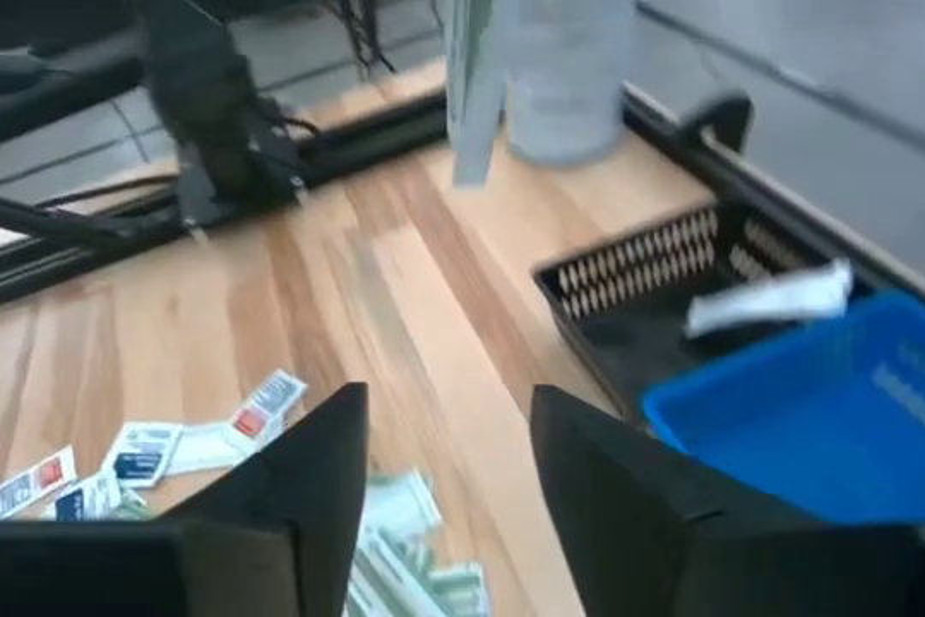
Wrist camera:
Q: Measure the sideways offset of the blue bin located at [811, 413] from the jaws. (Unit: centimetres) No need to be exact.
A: Looks like 22 centimetres to the right.
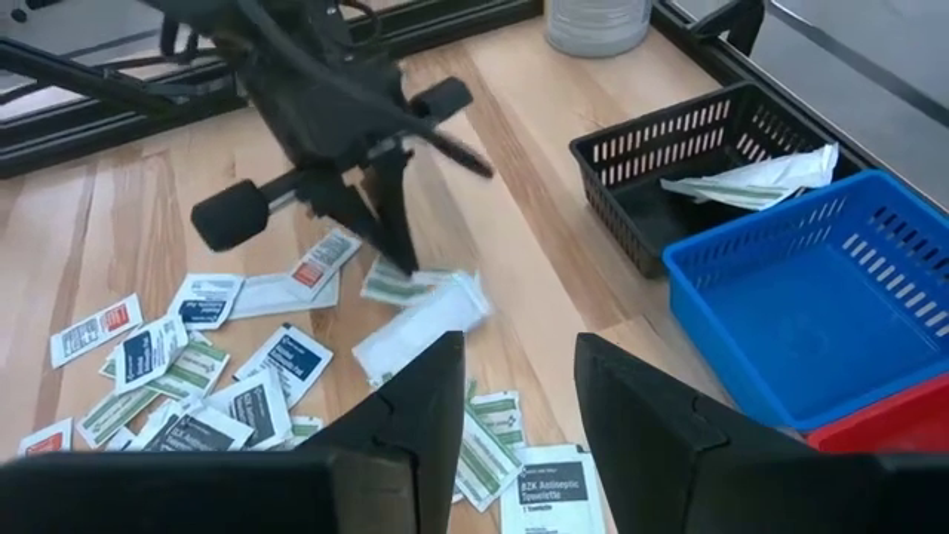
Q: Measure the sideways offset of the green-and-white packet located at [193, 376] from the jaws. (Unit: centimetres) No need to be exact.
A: Looks like 20 centimetres to the left.
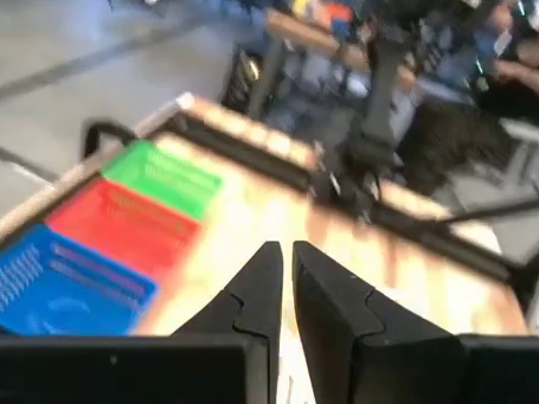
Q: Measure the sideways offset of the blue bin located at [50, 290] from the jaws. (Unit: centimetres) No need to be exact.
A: Looks like 24 centimetres to the left.
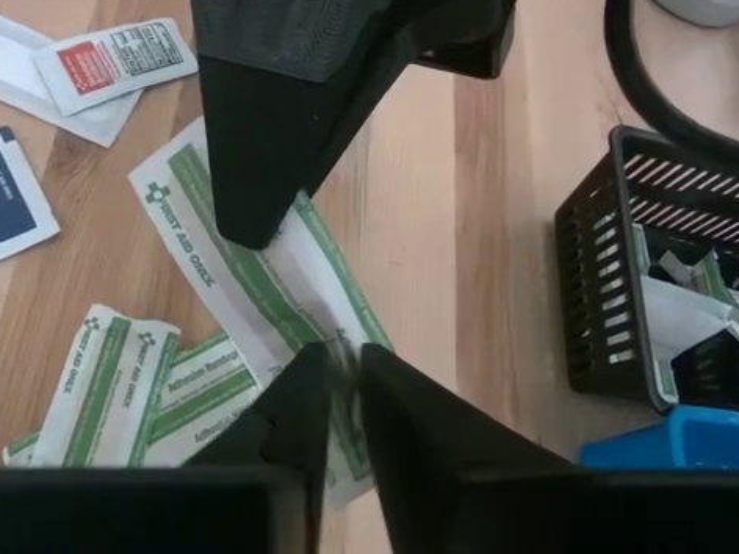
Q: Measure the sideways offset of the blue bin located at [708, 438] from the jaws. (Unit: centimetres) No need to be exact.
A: Looks like 13 centimetres to the right.
